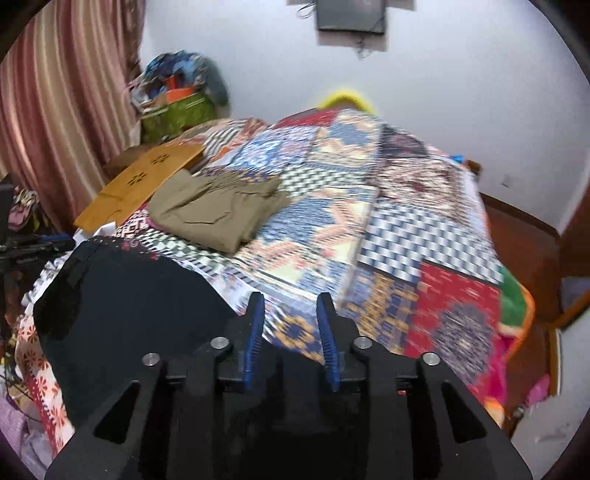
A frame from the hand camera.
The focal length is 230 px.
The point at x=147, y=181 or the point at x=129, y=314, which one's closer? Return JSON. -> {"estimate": "point at x=129, y=314"}
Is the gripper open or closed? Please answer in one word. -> Open
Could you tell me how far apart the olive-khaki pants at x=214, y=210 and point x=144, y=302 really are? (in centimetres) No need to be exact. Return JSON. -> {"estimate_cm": 20}
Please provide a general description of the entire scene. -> The photo shows a bedroom in which a bed is covered with a colorful patchwork bedspread, with a folded olive garment and a black cloth lying on top. A striped curtain hangs on the left beside a pale wall, and a dark gripper with blue tips is visible in the foreground.
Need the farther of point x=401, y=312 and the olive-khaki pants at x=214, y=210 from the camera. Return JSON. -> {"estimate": "olive-khaki pants at x=214, y=210"}
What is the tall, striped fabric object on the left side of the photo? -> It is a curtain.
